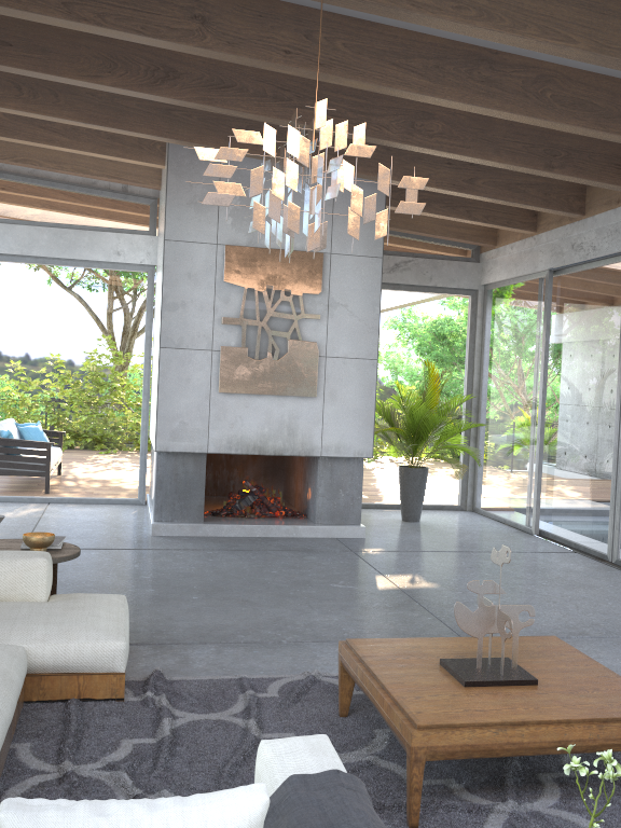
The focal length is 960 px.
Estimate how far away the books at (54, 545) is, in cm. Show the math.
Edges: (21, 543), (63, 543)
True span ≈ 24.5 cm
Apparent span = 63 − 21 = 42 px
Distance = focal length × true span / apparent span = 960 × 24.5 / 42 = 560.0 cm
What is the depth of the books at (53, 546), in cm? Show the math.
Edges: (20, 544), (63, 543)
True span ≈ 25.1 cm
Apparent span = √((63 − 20)² + (544 − 543)²) = 43 px
Distance = focal length × true span / apparent span = 960 × 25.1 / 43 = 560.4 cm
